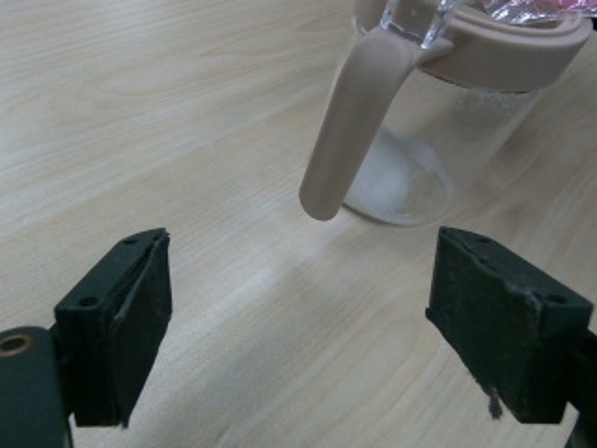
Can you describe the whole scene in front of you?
A clear container with a beige rim and a beige handle stands on a light wood-grain surface, with some white material inside it. Part of a shiny, crinkled clear wrapper with a bit of pink shows at the top right corner. Two black gripper fingers reach in from the lower left and lower right.
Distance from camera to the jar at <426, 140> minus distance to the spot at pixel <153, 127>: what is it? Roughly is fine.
-47mm.
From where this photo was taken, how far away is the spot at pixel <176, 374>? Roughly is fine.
133mm.
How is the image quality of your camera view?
The view is evenly lit but a little soft and grainy, with the main shapes still easy to make out.
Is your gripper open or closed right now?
My gripper is open, with a wide gap between its two black fingers.
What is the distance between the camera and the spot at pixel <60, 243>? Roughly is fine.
153mm.
